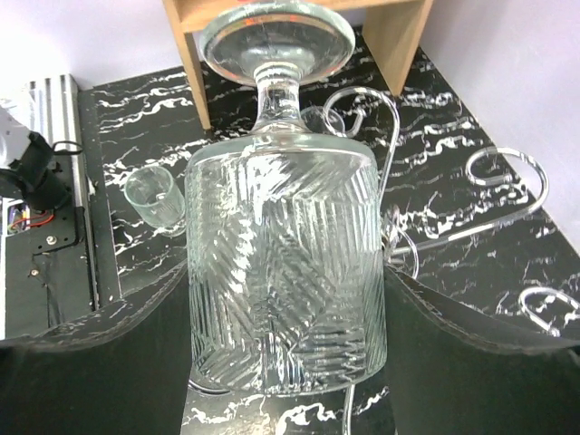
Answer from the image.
proximity winner the point at <380, 321> vs the point at <308, 420>	The point at <380, 321>.
distant one of the point at <308, 207>, the point at <56, 198>	The point at <56, 198>.
the point at <192, 188> vs the point at <110, 236> farther	The point at <110, 236>.
